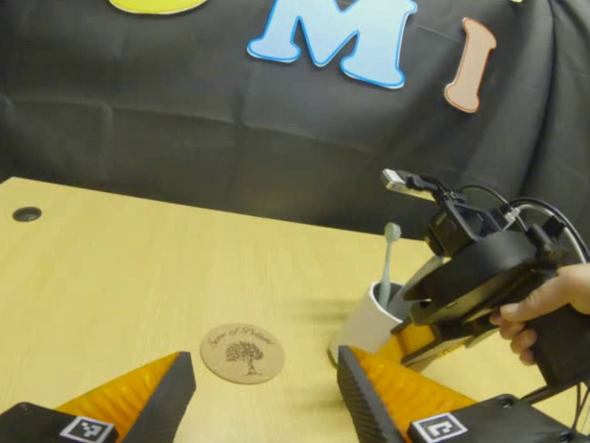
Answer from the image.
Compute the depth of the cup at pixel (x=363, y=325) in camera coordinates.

32 cm

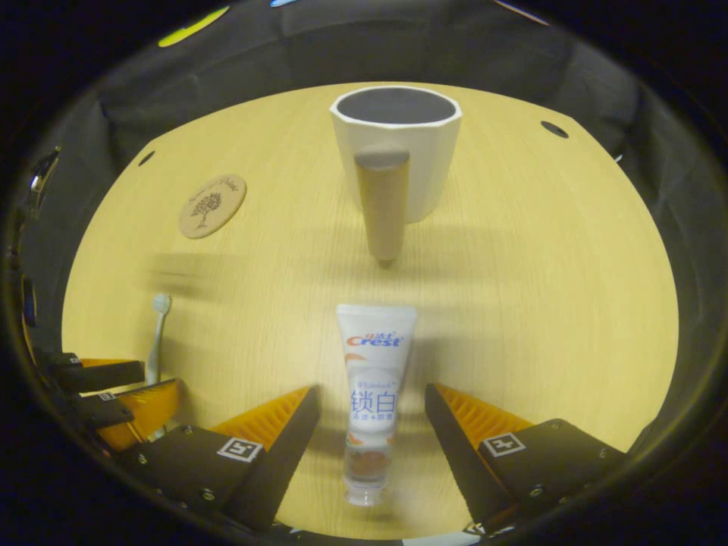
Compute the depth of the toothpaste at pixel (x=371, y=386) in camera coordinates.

12 cm

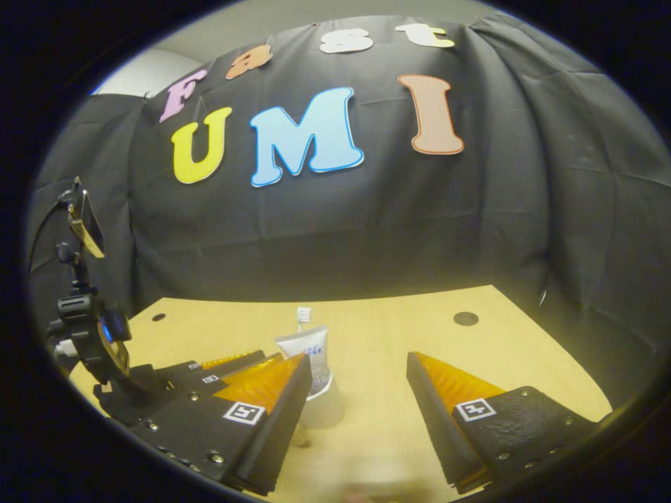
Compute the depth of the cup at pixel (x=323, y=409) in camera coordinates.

17 cm

